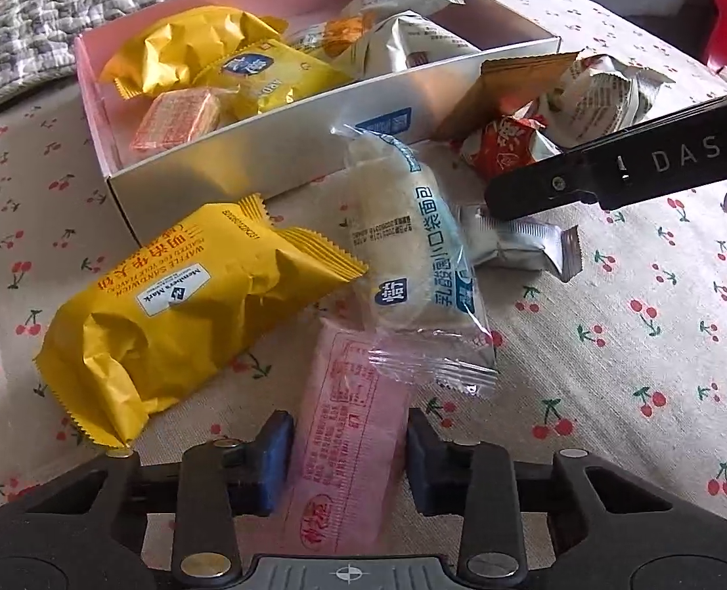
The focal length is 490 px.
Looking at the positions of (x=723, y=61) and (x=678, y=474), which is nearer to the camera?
(x=678, y=474)

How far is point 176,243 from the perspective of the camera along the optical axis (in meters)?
0.158

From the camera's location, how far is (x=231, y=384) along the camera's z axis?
17.5 cm

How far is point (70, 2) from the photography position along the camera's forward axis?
0.298 meters

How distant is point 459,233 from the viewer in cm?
19.1

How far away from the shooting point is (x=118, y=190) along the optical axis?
0.569 ft

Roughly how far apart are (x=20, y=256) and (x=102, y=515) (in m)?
0.204

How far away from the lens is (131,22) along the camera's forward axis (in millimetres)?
279

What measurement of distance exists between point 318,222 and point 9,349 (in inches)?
6.12

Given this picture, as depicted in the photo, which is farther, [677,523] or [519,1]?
[519,1]

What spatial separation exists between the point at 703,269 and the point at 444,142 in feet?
0.495

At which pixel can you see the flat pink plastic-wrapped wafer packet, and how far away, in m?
(350, 441), 0.126 m

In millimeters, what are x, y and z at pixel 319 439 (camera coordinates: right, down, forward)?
(-12, 38, 126)

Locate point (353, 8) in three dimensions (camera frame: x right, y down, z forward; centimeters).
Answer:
(-0.6, -20.5, 30.8)

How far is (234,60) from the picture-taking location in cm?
25.6

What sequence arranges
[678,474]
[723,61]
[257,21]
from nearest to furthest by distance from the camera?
[678,474] → [257,21] → [723,61]

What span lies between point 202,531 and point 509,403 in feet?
0.408

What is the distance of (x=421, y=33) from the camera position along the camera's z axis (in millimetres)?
230
